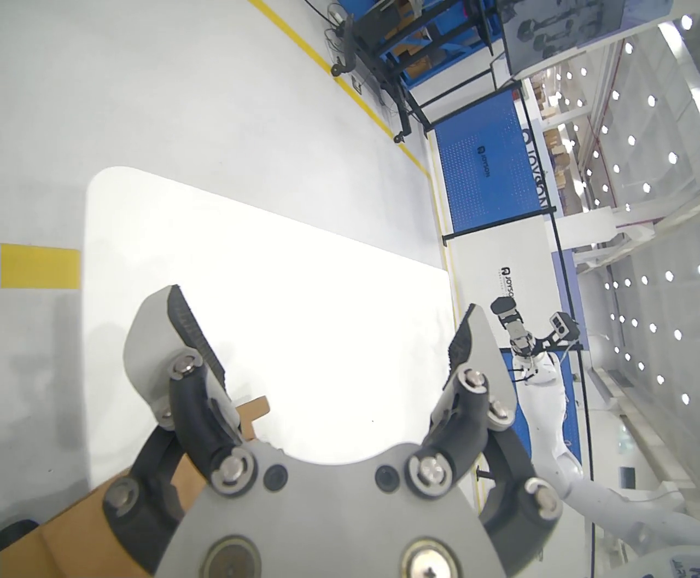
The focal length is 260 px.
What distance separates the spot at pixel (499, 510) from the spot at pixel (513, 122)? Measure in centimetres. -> Straight line: 410 cm.
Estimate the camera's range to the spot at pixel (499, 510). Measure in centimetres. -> Maybe 6 cm.
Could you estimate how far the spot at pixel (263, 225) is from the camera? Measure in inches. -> Roughly 12 in.
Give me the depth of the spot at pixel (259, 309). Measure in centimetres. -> Approximately 29 cm.
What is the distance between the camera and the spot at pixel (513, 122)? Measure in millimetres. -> The depth is 2936 mm.
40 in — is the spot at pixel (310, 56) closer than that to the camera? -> no
